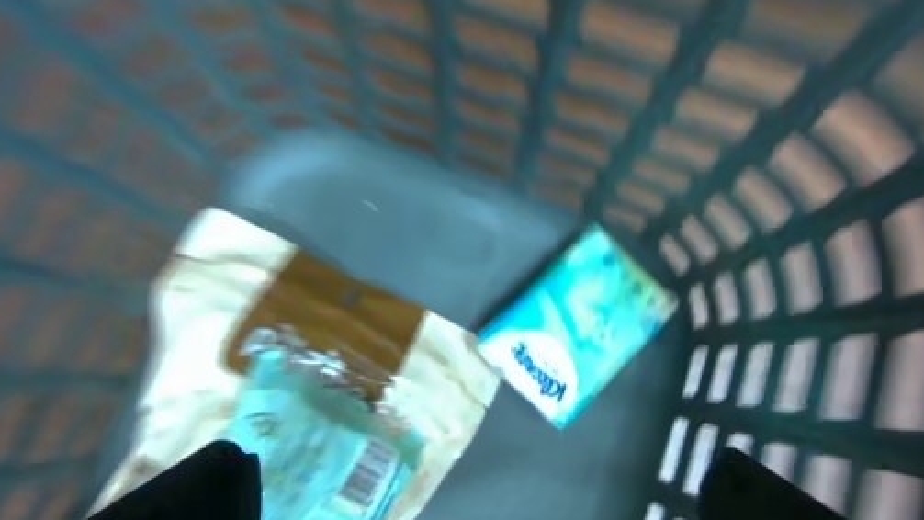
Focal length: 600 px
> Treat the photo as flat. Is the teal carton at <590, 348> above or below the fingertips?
In the photo, the teal carton at <590, 348> is above the fingertips.
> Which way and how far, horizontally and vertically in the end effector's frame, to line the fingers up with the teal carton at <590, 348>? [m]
Aligning the claw with the teal carton at <590, 348> in the gripper frame takes 0.051 meters right and 0.070 meters down.
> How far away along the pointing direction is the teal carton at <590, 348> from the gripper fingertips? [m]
Projected onto the approach axis, the distance from the fingertips to the teal carton at <590, 348> comes to 0.141 meters.
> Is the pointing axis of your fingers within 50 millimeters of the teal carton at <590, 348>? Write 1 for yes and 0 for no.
0
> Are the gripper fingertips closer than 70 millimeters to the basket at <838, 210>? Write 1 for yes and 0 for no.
0
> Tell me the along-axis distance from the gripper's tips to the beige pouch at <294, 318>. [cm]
The approach-axis offset between the TCP and the beige pouch at <294, 318> is 14.9 centimeters.
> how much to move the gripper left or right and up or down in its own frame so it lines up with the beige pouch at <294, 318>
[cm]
Aligning the claw with the beige pouch at <294, 318> in the gripper frame takes 7.5 centimeters left and 6.1 centimeters down.
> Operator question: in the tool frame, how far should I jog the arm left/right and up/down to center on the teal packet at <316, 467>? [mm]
The alignment correction needed for the teal packet at <316, 467> in the gripper's own frame is 58 millimeters left and 96 millimeters down.
